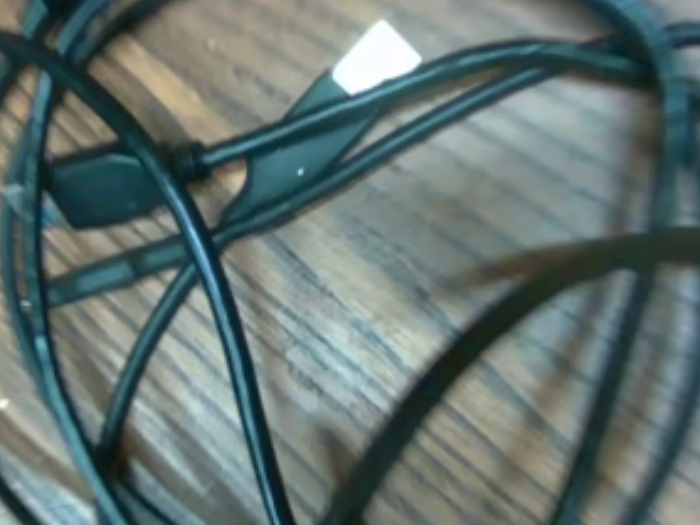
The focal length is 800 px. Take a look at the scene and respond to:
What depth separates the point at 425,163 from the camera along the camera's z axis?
0.550 ft

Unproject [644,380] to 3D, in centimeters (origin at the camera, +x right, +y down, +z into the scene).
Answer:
(5.6, 2.3, 16.1)

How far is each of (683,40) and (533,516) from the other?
3.75 inches

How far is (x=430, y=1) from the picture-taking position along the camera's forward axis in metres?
0.17

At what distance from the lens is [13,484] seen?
0.18m

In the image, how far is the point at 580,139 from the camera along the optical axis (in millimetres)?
164

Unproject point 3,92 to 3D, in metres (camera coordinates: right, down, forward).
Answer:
(-0.080, -0.039, 0.179)

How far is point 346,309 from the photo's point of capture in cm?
16.9

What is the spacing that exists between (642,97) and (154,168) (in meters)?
0.10

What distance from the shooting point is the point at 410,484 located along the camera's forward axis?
0.542 feet

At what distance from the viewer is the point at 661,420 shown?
16.0 cm

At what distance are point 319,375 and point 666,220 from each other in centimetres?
7.3

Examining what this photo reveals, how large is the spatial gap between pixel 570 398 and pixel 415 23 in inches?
3.20

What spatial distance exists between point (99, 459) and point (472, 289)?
89mm

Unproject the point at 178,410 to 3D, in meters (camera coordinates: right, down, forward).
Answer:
(-0.038, 0.033, 0.172)

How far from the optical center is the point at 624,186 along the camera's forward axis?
16.3cm

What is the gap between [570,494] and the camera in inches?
6.34

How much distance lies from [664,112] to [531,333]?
48 millimetres
